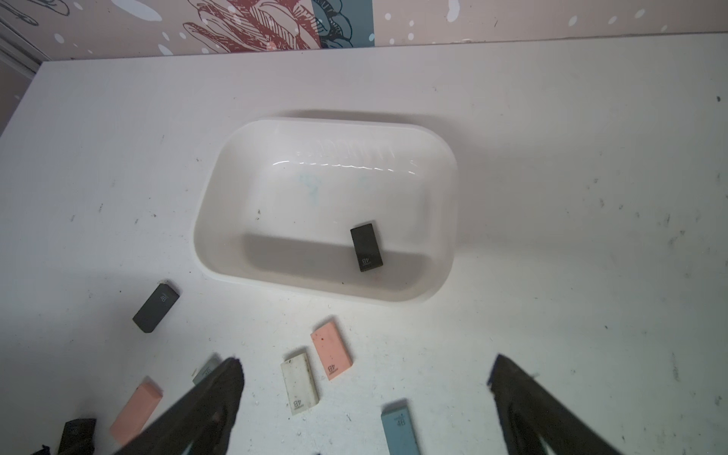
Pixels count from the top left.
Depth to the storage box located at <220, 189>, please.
273 mm
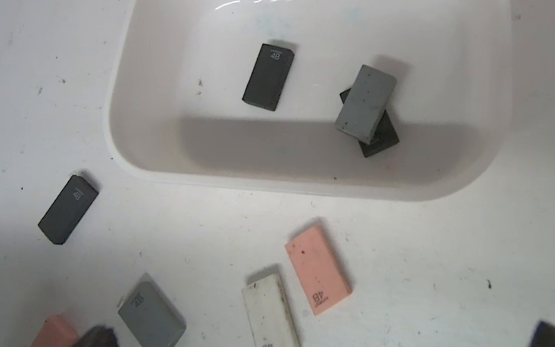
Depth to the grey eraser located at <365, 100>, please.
265 mm
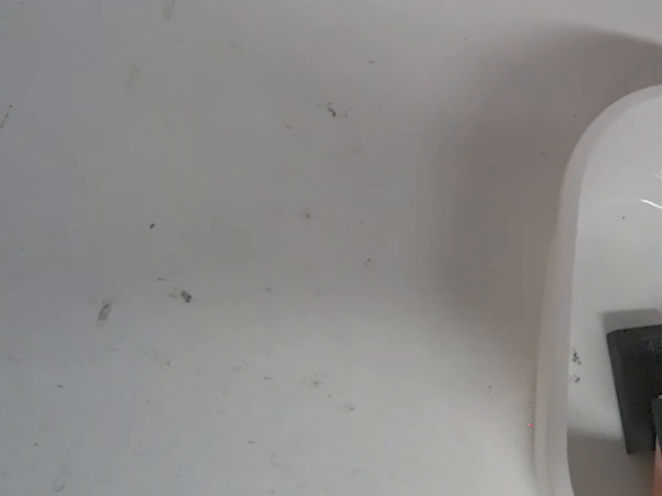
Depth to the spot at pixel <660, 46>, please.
283 mm
